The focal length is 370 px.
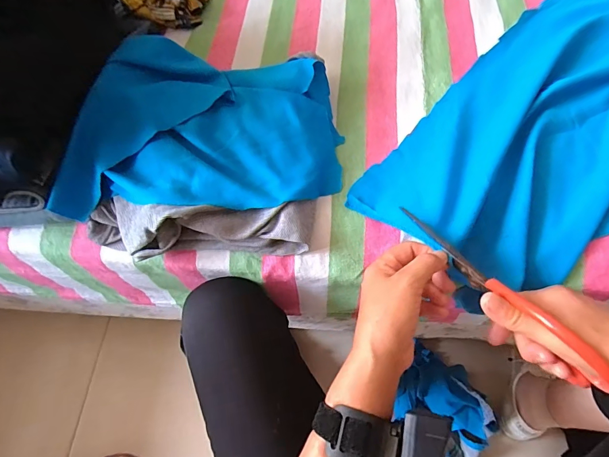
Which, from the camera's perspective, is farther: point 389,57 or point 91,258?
point 389,57

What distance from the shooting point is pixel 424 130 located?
43.5 centimetres

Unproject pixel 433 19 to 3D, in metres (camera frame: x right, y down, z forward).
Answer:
(0.182, -0.295, 0.520)

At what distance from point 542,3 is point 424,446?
58.7 cm

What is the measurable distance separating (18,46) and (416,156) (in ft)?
1.306

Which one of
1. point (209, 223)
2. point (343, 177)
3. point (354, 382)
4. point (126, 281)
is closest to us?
point (354, 382)

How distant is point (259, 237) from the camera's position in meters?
0.381

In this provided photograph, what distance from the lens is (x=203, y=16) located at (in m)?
0.552

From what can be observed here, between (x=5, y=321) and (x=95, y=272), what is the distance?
686 millimetres

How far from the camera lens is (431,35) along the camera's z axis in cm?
50.6

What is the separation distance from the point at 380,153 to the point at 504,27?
0.269 metres

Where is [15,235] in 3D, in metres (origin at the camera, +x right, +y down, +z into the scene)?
(-0.339, 0.008, 0.431)

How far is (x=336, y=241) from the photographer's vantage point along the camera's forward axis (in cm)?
39.4

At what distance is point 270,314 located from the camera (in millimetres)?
460

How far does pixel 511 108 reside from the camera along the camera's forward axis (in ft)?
1.365

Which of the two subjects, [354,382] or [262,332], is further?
[262,332]

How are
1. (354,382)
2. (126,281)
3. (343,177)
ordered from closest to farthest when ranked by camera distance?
(354,382) → (343,177) → (126,281)

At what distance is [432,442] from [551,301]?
140 millimetres

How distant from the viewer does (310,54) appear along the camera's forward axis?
425 millimetres

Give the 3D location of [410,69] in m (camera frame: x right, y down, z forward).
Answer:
(0.139, -0.208, 0.481)

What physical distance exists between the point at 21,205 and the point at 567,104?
0.622 meters

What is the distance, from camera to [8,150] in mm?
343

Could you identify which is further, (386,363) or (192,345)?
(192,345)
